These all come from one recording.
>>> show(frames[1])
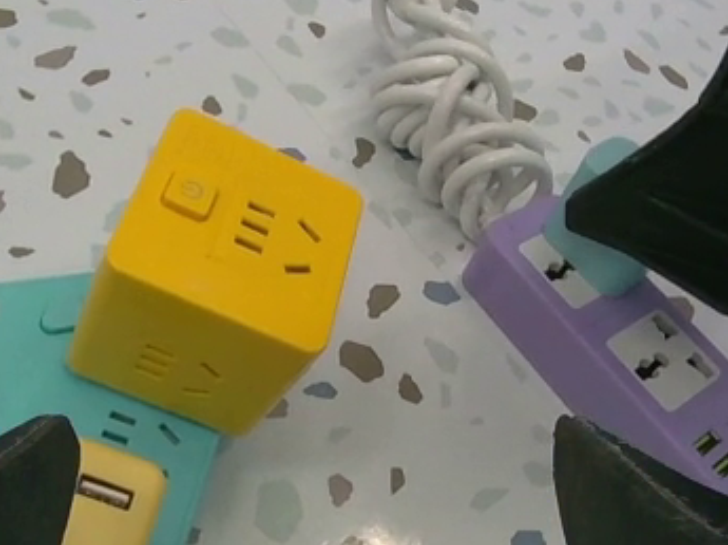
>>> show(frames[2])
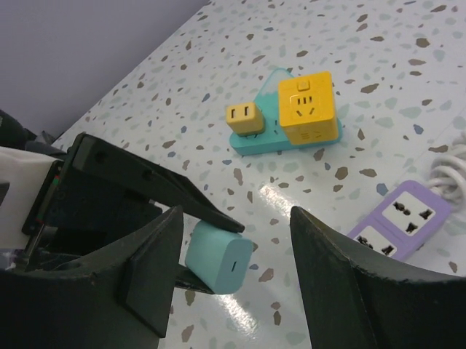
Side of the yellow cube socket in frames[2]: right.
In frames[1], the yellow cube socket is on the left.
